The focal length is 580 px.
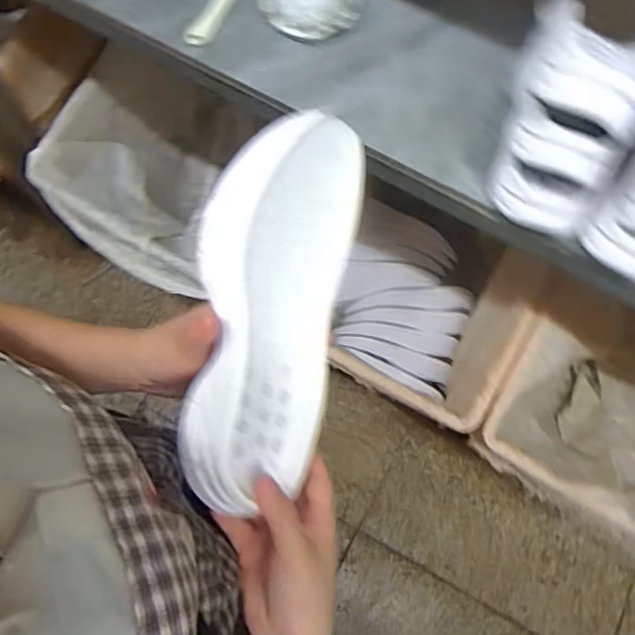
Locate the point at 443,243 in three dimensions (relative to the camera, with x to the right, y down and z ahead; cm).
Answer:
(28.3, -16.6, 129.2)

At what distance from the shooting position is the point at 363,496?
4.604ft

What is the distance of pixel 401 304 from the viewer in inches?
51.39

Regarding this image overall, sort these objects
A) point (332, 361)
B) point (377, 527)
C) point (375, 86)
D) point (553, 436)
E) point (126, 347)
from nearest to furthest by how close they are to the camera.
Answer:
point (126, 347) → point (375, 86) → point (332, 361) → point (553, 436) → point (377, 527)

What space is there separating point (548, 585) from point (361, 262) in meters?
0.872

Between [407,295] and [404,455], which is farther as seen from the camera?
[404,455]

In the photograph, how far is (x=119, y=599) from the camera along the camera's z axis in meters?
0.257

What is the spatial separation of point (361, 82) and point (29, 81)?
0.886 metres

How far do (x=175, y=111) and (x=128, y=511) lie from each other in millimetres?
1285

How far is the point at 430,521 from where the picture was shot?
54.38 inches

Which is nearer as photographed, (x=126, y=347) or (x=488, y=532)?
(x=126, y=347)

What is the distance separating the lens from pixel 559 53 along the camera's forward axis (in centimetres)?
43.8

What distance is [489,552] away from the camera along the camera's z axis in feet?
4.466

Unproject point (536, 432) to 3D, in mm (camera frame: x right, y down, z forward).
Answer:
(429, 225, 1128)

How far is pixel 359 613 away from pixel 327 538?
105.3 cm

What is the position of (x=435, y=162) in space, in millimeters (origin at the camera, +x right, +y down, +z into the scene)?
(122, -160, 595)

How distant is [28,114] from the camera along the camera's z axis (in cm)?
122.3

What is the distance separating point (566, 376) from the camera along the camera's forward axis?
4.174ft

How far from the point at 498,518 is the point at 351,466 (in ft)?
1.222

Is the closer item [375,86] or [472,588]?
[375,86]

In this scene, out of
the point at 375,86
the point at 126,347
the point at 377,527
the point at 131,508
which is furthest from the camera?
the point at 377,527

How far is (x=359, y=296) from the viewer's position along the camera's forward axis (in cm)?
131.7

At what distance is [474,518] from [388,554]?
22.5 cm
